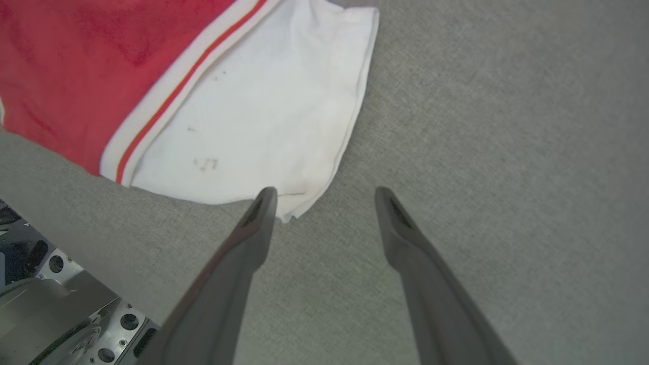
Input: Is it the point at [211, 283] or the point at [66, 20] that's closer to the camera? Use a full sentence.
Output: Looking at the point at [211, 283] and the point at [66, 20], what sits nearer the lens is the point at [211, 283].
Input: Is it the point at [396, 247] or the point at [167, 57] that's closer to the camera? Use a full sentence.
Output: Looking at the point at [396, 247] and the point at [167, 57], what sits nearer the lens is the point at [396, 247].
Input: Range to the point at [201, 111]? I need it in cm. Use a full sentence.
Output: Relative to the camera, the point at [201, 111] sits at a depth of 14.0 cm.
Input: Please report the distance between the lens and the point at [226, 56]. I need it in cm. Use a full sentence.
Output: The estimated depth of the point at [226, 56] from the camera is 13.8 cm.
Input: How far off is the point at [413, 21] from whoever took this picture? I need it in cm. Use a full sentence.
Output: Along the camera's viewing axis, the point at [413, 21] is 14.1 cm out.
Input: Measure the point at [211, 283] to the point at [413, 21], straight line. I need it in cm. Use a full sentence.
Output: The segment joining the point at [211, 283] and the point at [413, 21] has a length of 16.4 cm.
